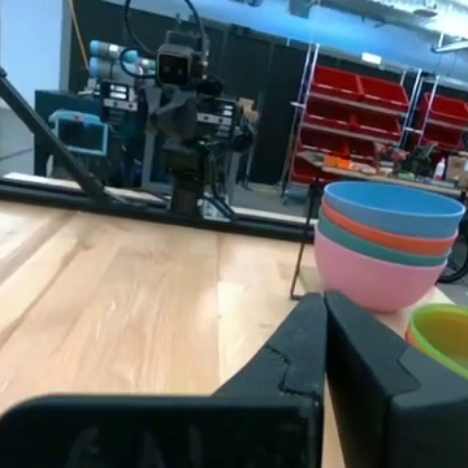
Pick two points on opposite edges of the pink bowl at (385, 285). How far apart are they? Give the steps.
Real size: about 12.0 cm
Edges: (316, 261), (427, 293)
Size in pixels = sqrt((427 - 316)^2 + (293 - 261)^2) = 116 px
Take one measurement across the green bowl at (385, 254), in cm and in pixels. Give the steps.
Real size: about 12.5 cm
Edges: (318, 225), (436, 265)
Size in pixels = sqrt((436 - 318)^2 + (265 - 225)^2) = 125 px
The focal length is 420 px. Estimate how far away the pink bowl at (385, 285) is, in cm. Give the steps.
Distance = focal length * real size / size in pixels = 420 * 12.0 / 116 = 43.4 cm
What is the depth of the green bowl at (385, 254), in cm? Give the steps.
Distance = focal length * real size / size in pixels = 420 * 12.5 / 125 = 42.0 cm
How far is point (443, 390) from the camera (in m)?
0.058
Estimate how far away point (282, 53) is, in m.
4.569
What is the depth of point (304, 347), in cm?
7.2
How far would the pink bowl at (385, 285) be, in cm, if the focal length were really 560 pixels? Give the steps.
Distance = focal length * real size / size in pixels = 560 * 12.0 / 116 = 57.9 cm
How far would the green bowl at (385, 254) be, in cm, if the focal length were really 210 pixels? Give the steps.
Distance = focal length * real size / size in pixels = 210 * 12.5 / 125 = 21.0 cm
